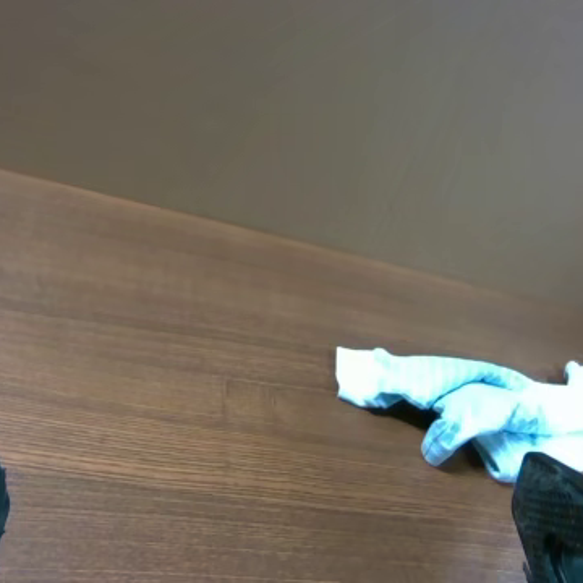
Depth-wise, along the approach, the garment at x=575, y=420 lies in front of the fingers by 24.6 cm.
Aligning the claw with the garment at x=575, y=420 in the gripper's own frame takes 23.8 cm right and 19.1 cm down.
